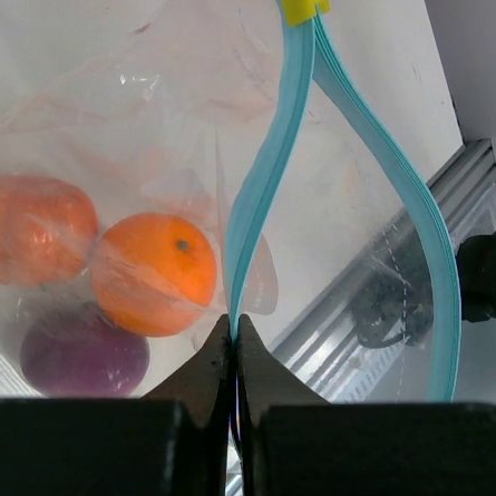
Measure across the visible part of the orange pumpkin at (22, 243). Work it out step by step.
Actual size ≈ 7.5 cm
Endpoints: (22, 175), (22, 285)
Size in the image = 285 - 175 = 110 px
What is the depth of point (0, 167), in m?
0.29
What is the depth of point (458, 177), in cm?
63.8
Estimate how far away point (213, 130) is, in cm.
38.7
